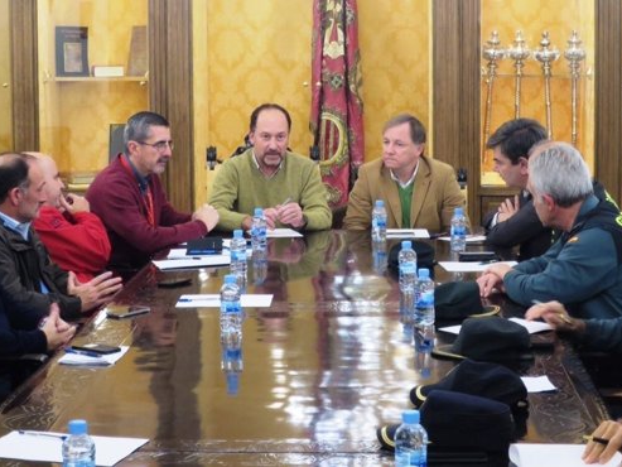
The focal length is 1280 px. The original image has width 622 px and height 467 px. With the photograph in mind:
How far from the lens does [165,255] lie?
5.38m

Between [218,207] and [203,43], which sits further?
[203,43]

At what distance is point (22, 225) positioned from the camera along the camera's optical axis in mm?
4556

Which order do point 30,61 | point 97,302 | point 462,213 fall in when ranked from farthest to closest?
point 30,61 > point 462,213 > point 97,302

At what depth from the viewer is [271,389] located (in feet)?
9.14

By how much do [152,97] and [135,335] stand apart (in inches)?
176

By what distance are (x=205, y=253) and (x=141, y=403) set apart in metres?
2.62

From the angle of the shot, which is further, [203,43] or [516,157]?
[203,43]

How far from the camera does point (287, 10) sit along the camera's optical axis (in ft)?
27.2

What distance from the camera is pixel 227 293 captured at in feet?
11.3

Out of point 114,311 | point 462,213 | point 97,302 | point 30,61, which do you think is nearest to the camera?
point 114,311

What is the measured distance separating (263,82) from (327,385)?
568cm

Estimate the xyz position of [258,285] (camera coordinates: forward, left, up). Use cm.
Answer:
(443, 18, -18)

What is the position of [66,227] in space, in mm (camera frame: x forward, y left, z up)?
(5267, 1012, 23)

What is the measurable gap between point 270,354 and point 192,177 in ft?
15.5

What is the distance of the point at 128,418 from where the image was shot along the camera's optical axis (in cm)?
254

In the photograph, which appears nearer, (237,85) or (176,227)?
(176,227)

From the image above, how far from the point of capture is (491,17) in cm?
789

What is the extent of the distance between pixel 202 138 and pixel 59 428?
5.70 meters

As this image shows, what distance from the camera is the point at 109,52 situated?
795 centimetres

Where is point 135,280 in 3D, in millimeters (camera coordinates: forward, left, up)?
(4533, 624, -168)

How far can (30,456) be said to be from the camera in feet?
7.44

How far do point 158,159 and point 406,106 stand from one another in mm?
2660
